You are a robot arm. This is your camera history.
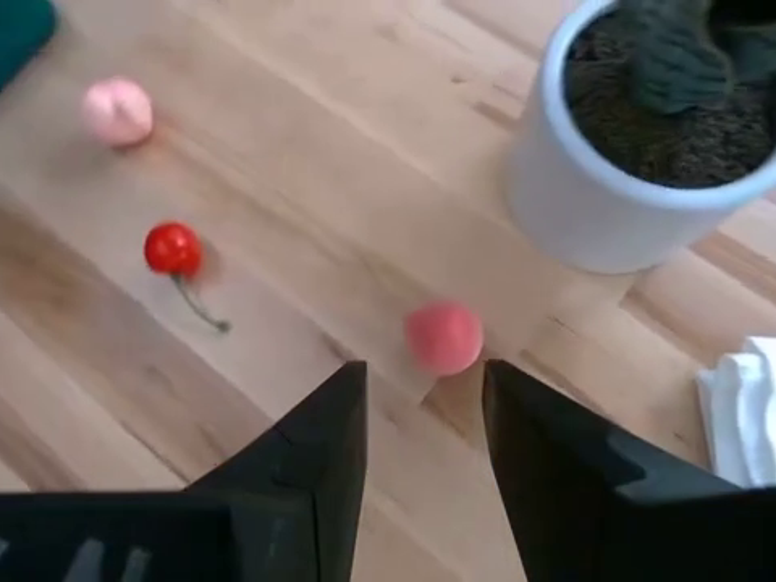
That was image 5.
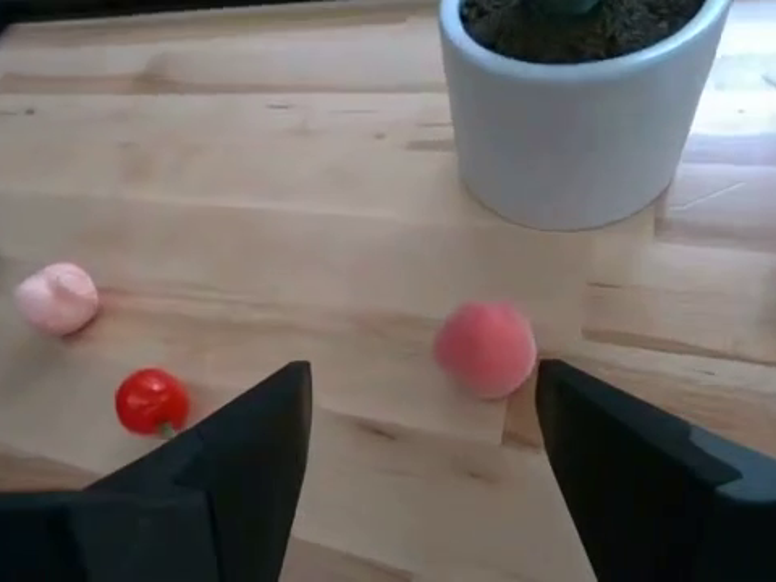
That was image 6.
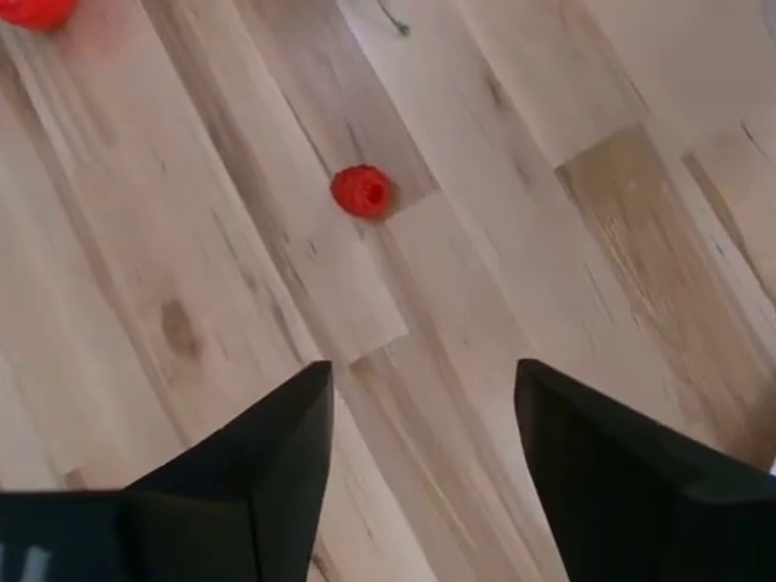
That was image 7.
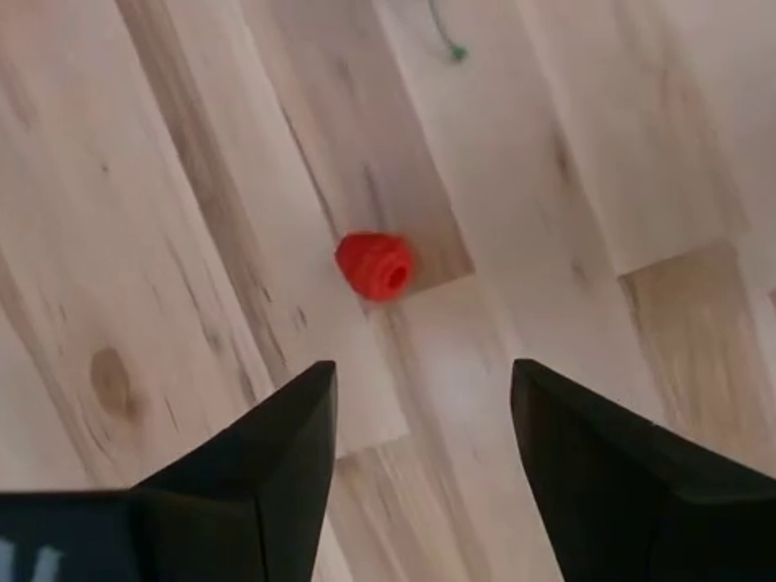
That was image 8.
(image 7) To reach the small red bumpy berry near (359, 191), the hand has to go left.
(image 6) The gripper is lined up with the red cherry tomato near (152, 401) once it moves ten centimetres left and five centimetres down.
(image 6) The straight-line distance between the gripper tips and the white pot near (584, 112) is eleven centimetres.
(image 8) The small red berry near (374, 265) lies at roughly seventeen centimetres from the camera.
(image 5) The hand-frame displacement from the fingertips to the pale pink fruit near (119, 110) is fourteen centimetres left, five centimetres up and sixteen centimetres forward.
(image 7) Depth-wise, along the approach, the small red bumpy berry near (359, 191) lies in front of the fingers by thirteen centimetres.
